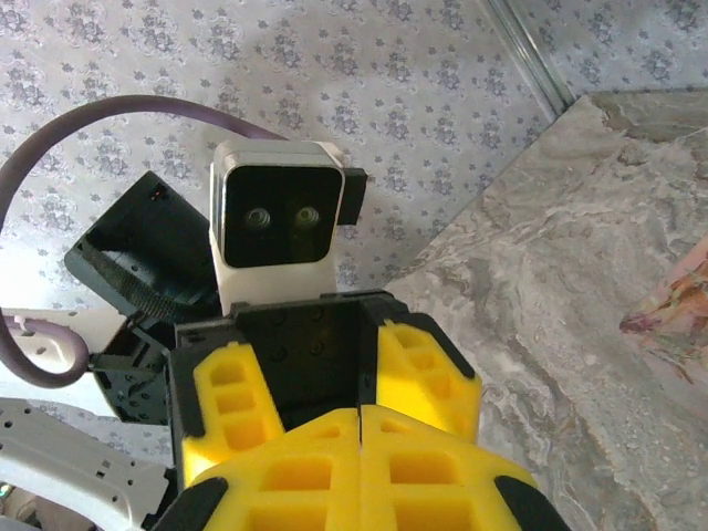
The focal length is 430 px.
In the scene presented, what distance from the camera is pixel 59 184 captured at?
60.1 cm

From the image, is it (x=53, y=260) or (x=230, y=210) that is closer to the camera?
(x=230, y=210)

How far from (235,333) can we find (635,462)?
1.047 ft

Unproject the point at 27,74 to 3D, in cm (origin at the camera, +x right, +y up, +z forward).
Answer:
(-42.6, 24.6, 55.4)

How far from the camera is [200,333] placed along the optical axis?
0.441 feet

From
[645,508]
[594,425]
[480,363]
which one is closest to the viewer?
[645,508]

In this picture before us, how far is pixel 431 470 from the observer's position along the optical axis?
0.077 m

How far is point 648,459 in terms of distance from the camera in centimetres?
30.3

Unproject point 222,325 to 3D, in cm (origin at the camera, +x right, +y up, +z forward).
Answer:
(-4.3, -2.0, 14.0)

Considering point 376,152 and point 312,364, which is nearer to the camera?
point 312,364

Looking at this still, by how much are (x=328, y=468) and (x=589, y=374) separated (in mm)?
369

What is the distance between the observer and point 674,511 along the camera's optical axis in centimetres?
27.6

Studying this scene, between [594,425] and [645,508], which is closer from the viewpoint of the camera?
[645,508]

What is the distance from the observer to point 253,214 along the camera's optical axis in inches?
5.83

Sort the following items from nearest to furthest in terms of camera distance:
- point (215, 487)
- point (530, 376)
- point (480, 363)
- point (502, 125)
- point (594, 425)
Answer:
point (215, 487), point (594, 425), point (530, 376), point (480, 363), point (502, 125)

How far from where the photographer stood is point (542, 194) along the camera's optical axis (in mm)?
589

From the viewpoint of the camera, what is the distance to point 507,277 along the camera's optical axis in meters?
0.529

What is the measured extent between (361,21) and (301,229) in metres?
0.577

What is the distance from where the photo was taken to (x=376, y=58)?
25.45 inches

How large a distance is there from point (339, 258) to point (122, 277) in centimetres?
55.7

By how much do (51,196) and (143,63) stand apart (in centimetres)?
22.8

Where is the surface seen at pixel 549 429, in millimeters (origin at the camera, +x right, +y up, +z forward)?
(165, -141, 367)

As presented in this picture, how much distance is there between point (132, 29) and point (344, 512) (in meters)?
0.677
